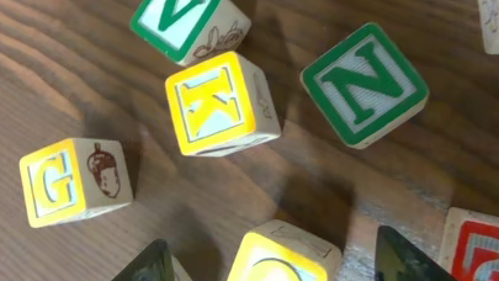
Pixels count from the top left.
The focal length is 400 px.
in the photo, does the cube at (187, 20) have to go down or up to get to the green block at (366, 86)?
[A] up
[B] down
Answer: [B]
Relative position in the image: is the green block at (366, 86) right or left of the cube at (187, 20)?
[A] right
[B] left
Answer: [A]
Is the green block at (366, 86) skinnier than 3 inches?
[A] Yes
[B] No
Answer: [A]
